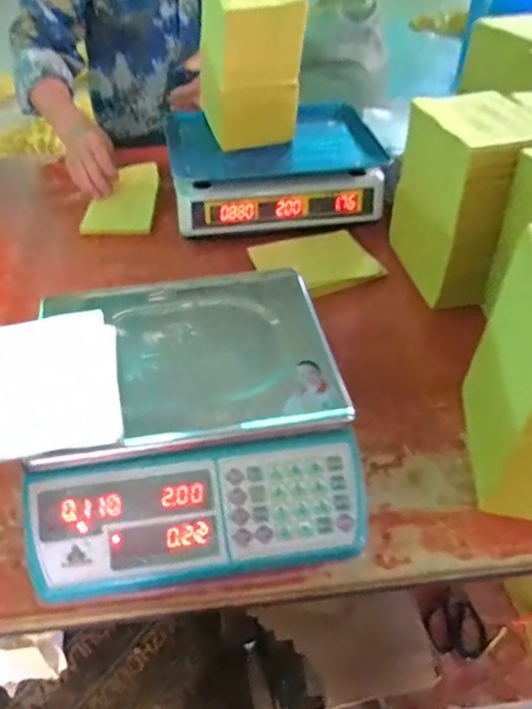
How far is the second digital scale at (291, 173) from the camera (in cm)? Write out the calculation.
Edge pixels: (172, 175), (389, 159)
Real size: about 35.5 cm
Apparent size = sqrt((389 - 172)^2 + (175 - 159)^2) = 218 px
Focal length: about 560 px
Depth = focal length * real size / apparent size = 560 * 35.5 / 218 = 91.2 cm
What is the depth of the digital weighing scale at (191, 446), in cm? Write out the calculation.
Edge pixels: (23, 464), (362, 464)
Real size: about 34.0 cm
Apparent size = 362 - 23 = 339 px
Depth = focal length * real size / apparent size = 560 * 34.0 / 339 = 56.2 cm
